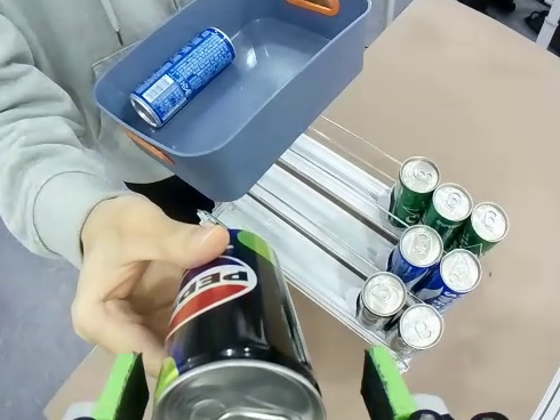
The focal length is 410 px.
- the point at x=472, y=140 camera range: 66.9 centimetres
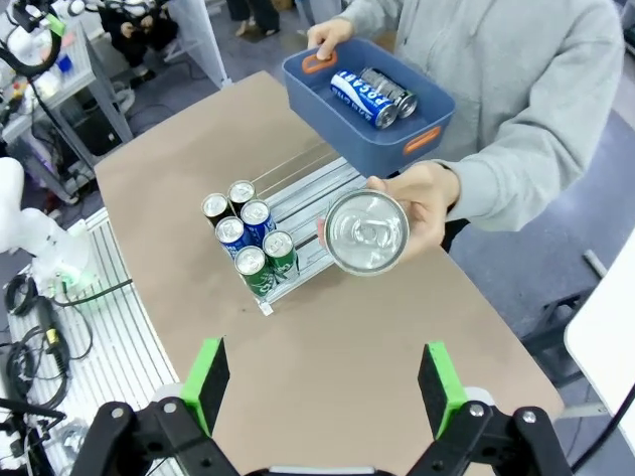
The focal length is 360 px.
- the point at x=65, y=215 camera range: 188.2 centimetres
